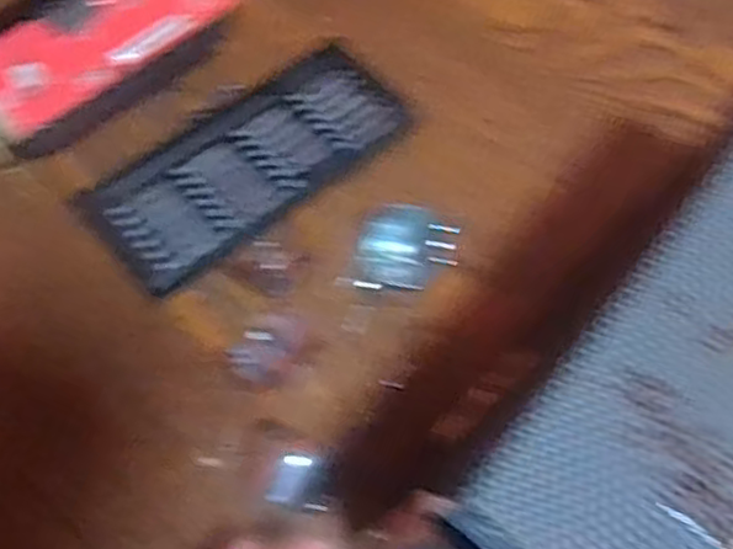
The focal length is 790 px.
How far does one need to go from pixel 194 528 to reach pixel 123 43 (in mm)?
212

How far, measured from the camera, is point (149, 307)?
32.5cm

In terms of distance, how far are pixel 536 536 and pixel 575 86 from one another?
0.26 meters

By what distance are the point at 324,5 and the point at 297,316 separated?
0.17 meters

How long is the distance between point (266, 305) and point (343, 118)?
0.327ft

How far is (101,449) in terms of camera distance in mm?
297

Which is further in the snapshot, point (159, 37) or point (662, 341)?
point (159, 37)

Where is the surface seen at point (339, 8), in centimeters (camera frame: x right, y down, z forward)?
(-1.8, -13.4, 41.4)

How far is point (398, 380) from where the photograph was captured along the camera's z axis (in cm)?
33.5

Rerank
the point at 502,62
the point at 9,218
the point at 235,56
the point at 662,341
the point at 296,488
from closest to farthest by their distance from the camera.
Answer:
1. the point at 662,341
2. the point at 296,488
3. the point at 9,218
4. the point at 235,56
5. the point at 502,62

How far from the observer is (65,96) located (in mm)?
329

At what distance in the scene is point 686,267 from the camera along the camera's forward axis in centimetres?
27.2

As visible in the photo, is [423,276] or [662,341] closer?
[662,341]

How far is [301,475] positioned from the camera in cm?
29.9

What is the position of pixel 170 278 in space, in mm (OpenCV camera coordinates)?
(-83, 2, 324)

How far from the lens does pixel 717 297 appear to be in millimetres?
271

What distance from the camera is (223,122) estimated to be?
1.202ft

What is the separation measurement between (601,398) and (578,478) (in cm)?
2.5

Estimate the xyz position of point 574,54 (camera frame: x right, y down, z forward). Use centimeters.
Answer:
(10.0, -11.1, 44.2)

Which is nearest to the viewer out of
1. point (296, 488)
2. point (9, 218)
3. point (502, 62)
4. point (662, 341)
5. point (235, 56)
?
point (662, 341)

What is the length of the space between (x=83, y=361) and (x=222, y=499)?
0.08 m

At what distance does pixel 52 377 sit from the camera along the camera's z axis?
304 millimetres
